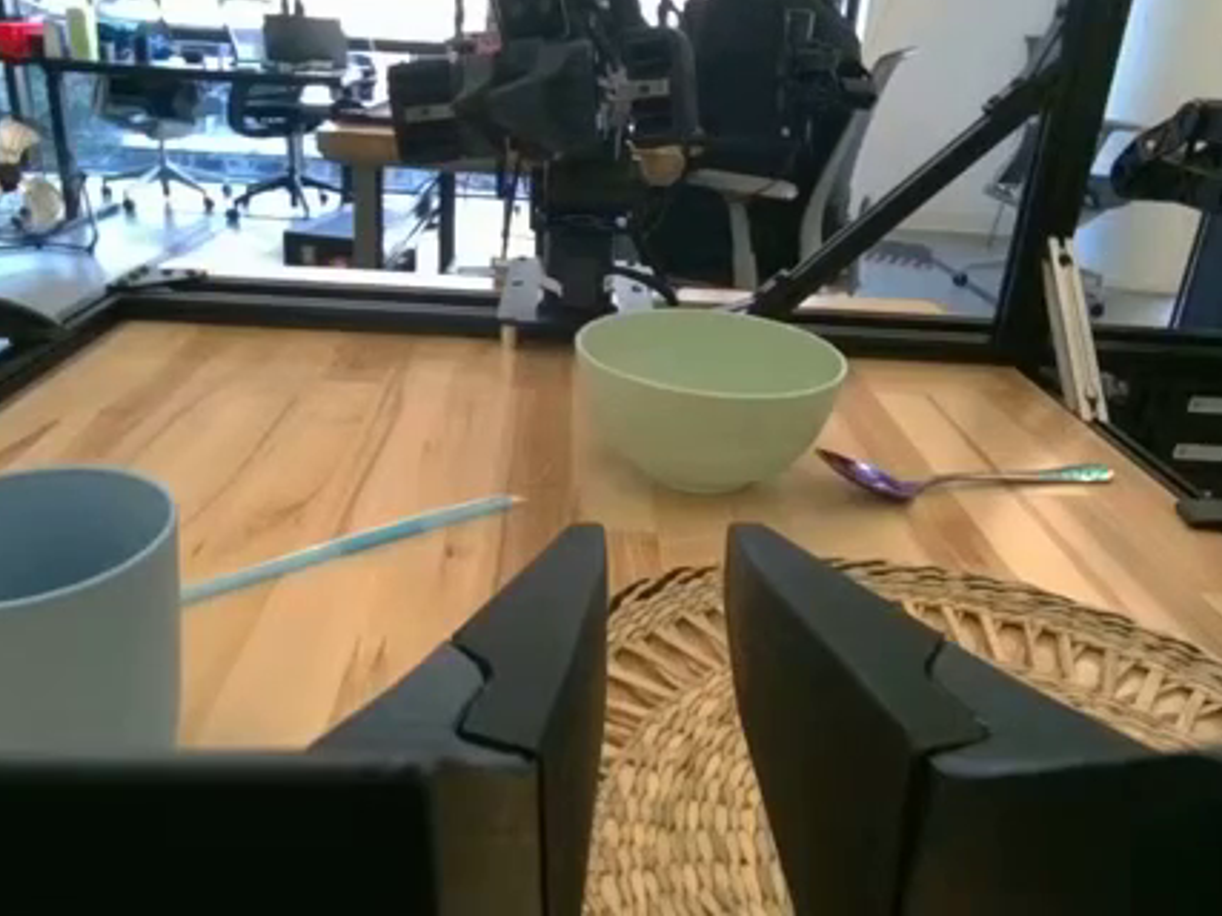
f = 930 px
| the pale green bowl breadth (cm) | 13.5 |
| range to the thin blue stick (cm) | 48.8 |
